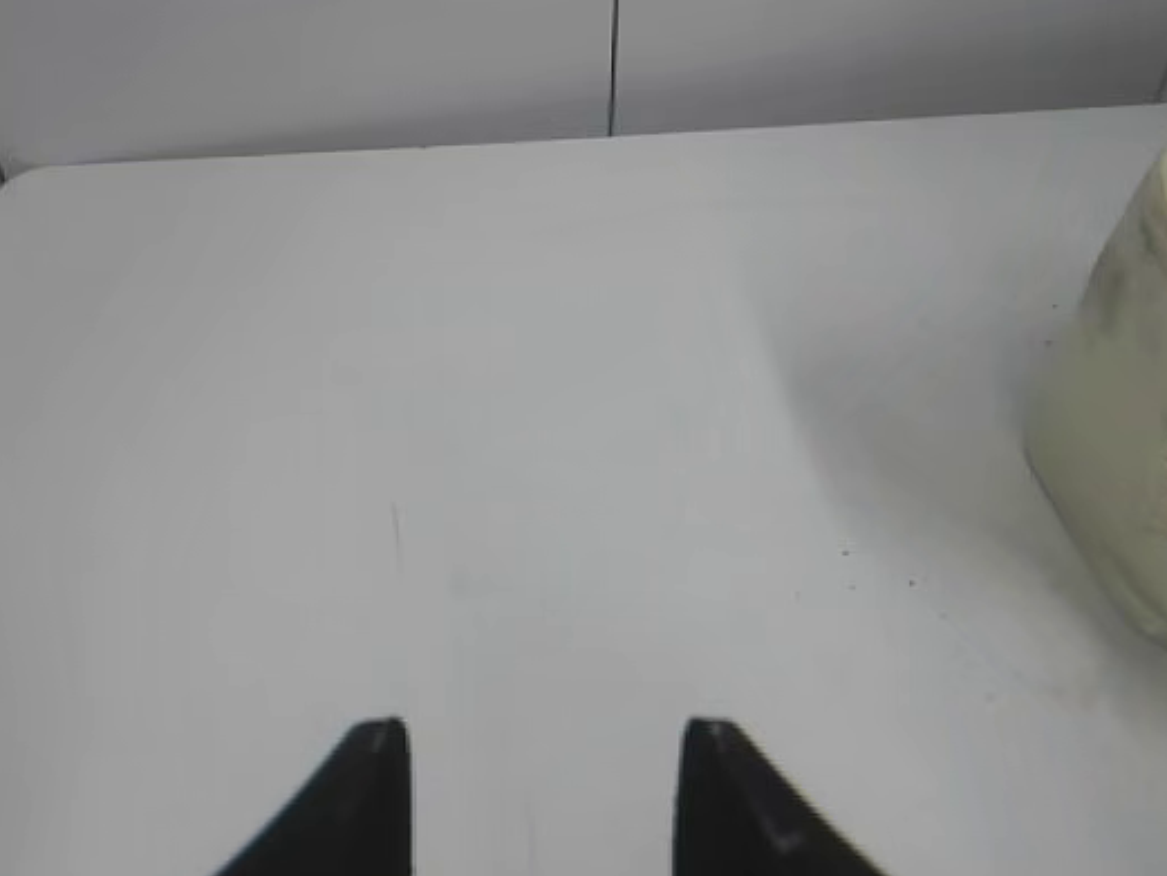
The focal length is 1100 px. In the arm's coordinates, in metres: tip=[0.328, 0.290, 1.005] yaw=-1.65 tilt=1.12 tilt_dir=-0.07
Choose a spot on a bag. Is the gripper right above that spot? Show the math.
Bag: at (1145, 424)
Where the gripper would land: below the picture
Offset right in the picture ≈ 0.209 m
Offset up in the picture ≈ 0.224 m
Picture right, in the arm's axes = (cos(yaw), sin(yaw)) = (cos(-1.65), sin(-1.65)) = (-0.079, -0.997)
Picture up, in the arm's axes = (-sin(yaw), cos(yaw)) = (0.997, -0.079)
Move = offset right * picture right + offset up * picture up = 0.209 * (-0.079, -0.997) + 0.224 * (0.997, -0.079) = (0.207, -0.226) m
Target = tip + move = (0.328, 0.290) + (0.207, -0.226) = (0.535, 0.064) m
Length of the move = sqrt(0.207^2 + (-0.226)^2) = 0.306 m
Lined up (within 0.02 m)? 0.306 >= 0.02, so no
